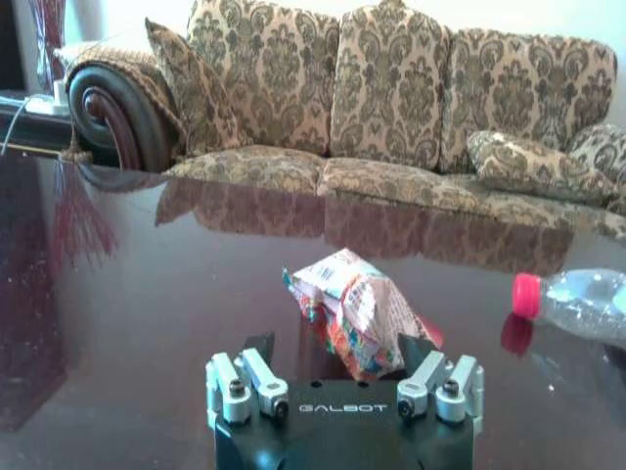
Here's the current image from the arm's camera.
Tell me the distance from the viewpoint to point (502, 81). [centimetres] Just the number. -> 144.4
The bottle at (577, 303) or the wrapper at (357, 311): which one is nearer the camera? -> wrapper
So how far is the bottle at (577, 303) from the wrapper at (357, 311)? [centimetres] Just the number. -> 24.2
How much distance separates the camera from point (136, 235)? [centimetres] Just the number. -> 39.9
